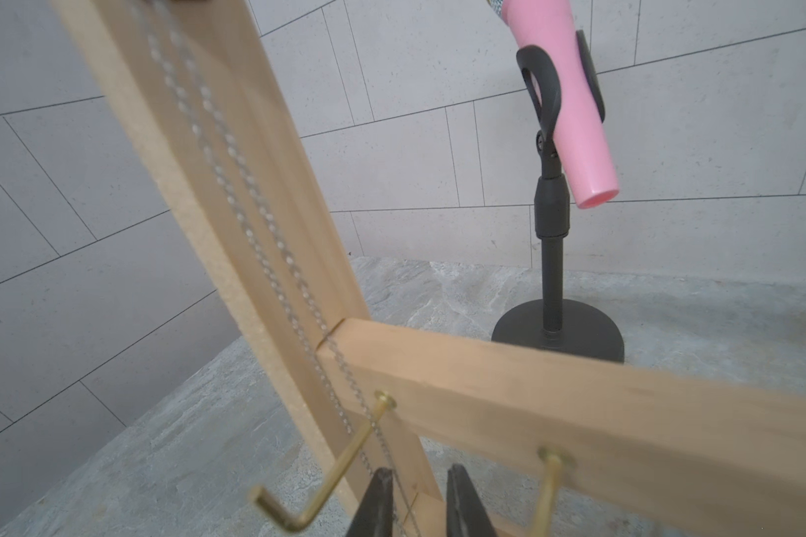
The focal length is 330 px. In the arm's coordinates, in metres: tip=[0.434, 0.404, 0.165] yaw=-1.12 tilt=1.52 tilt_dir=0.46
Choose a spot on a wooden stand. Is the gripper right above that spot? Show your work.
Wooden stand: pixel (774, 473)
Going straight down, the gripper lands at: (420, 480)
Error right in the picture: about 0.059 m
Error up in the picture: about -0.030 m (measured in the arm's xy plane; from this camera angle, the point appears above the landing spot)
Picture right, in the arm's axes = (cos(yaw), sin(yaw)) = (cos(-1.12), sin(-1.12)) = (0.436, -0.900)
Picture up, in the arm's axes = (-sin(yaw), cos(yaw)) = (0.900, 0.436)
Move = error right * picture right + error up * picture up = 0.059 * (0.436, -0.900) + (-0.030) * (0.900, 0.436) = (-0.001, -0.066) m
New position = tip + move = (0.434, 0.404) + (-0.001, -0.066) = (0.433, 0.338) m
Length of the move = sqrt((-0.001)^2 + (-0.066)^2) = 0.066 m
Lined up (within 0.02 m)? 0.066 >= 0.02, so no
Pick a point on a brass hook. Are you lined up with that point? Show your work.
Brass hook: pixel (543, 516)
Going straight down, the gripper lands at: (420, 480)
Error right in the picture: about 0.029 m
Error up in the picture: about -0.026 m
Picture right, in the arm's axes = (cos(yaw), sin(yaw)) = (cos(-1.12), sin(-1.12)) = (0.436, -0.900)
Picture up, in the arm's axes = (-sin(yaw), cos(yaw)) = (0.900, 0.436)
Move = error right * picture right + error up * picture up = 0.029 * (0.436, -0.900) + (-0.026) * (0.900, 0.436) = (-0.011, -0.037) m
New position = tip + move = (0.434, 0.404) + (-0.011, -0.037) = (0.423, 0.367) m
Length of the move = sqrt((-0.011)^2 + (-0.037)^2) = 0.039 m
Lined up (within 0.02 m)? 0.039 >= 0.02, so no
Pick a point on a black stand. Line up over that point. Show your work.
Black stand: pixel (553, 323)
Going straight down, the gripper lands at: (420, 480)
Error right in the picture: about 0.096 m
Error up in the picture: about 0.194 m
Picture right, in the arm's axes = (cos(yaw), sin(yaw)) = (cos(-1.12), sin(-1.12)) = (0.436, -0.900)
Picture up, in the arm's axes = (-sin(yaw), cos(yaw)) = (0.900, 0.436)
Move = error right * picture right + error up * picture up = 0.096 * (0.436, -0.900) + 0.194 * (0.900, 0.436) = (0.216, -0.002) m
New position = tip + move = (0.434, 0.404) + (0.216, -0.002) = (0.650, 0.402) m
Length of the move = sqrt(0.216^2 + (-0.002)^2) = 0.216 m
Lined up already (within 0.02 m)? 0.216 >= 0.02, so no
